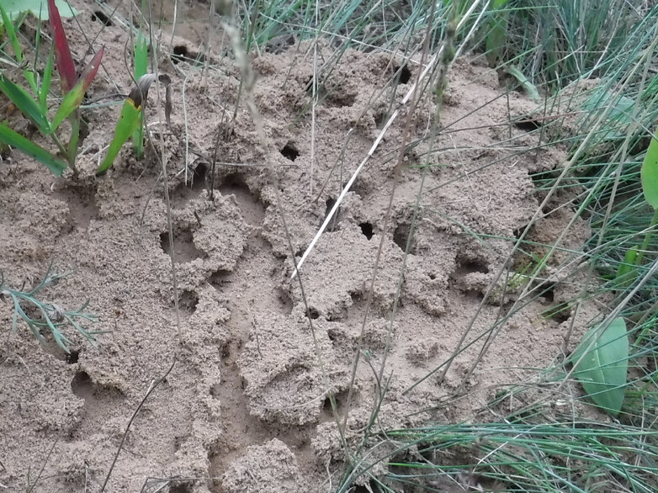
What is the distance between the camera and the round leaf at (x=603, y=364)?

about 60.9 centimetres

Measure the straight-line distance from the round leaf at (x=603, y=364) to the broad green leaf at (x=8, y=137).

about 29.5 centimetres

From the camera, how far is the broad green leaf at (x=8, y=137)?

about 61.1 centimetres

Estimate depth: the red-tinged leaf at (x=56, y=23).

about 62.1 centimetres

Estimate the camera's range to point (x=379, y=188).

about 66.0 centimetres

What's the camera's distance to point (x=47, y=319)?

about 60.3 centimetres

